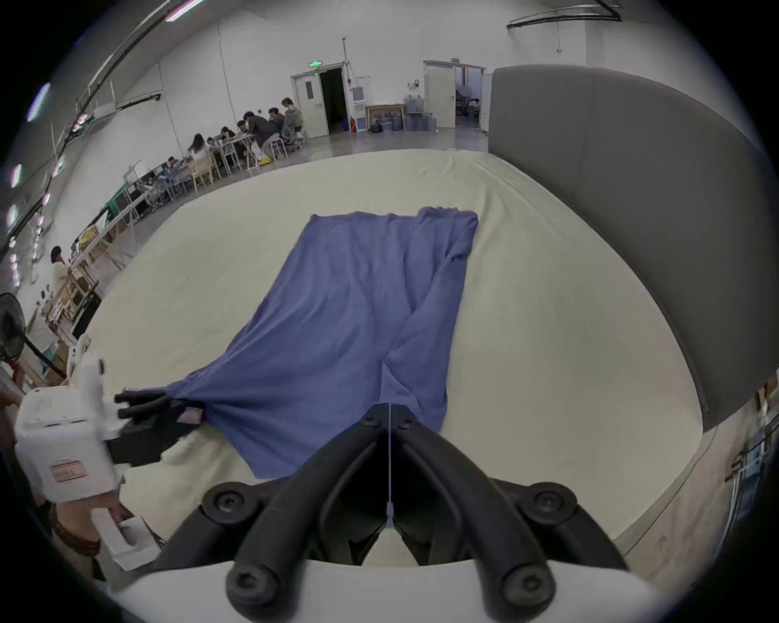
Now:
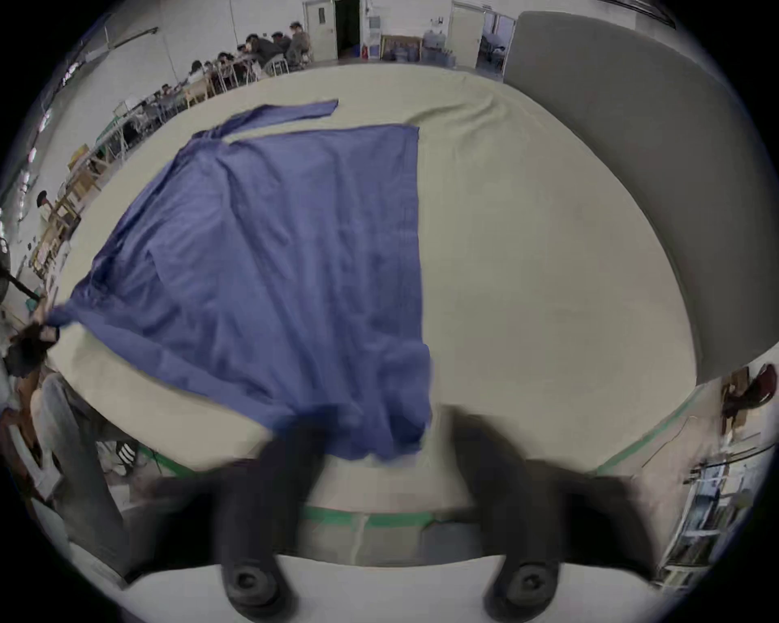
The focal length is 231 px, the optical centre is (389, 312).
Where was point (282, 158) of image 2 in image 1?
[305, 331]
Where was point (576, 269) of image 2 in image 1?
[575, 414]
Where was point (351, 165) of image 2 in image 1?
[373, 348]
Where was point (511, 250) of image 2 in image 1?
[518, 423]
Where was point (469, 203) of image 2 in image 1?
[482, 382]
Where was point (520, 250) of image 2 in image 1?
[526, 419]
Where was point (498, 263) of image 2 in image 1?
[507, 441]
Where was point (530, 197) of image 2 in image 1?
[536, 347]
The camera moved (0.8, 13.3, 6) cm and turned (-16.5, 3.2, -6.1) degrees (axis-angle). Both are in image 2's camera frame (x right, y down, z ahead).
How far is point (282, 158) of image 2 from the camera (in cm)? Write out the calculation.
In image 1: (305, 331)
Lens distortion: too large to triangulate
Estimated depth ~ 24.8 cm
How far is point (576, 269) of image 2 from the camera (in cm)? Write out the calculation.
In image 1: (575, 414)
Lens distortion: too large to triangulate
Estimated depth ~ 19.4 cm
